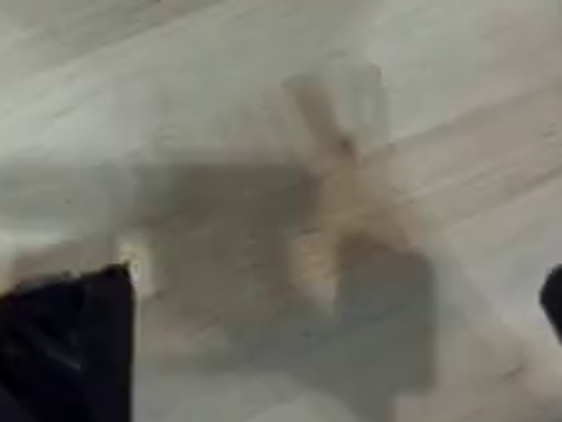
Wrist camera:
Tell me the distance from the camera to the point at 327,410. Use m. Roughly is fine.
About 0.42 m.

How far does the point at 405,234 lie from the point of view of this shot? Use m. Roughly is fine.
About 0.44 m.

Please report the distance between the lens and the point at 161,151. Use m. Roughly is fine.
About 0.42 m.

depth from camera for the point at 375,312
Use m. Roughly is fine.
About 0.43 m.

Camera distance of the point at 114,262? Use m. Roughly is fine.
About 0.41 m.

depth of the point at 294,51
Use m. Roughly is fine.
About 0.43 m.

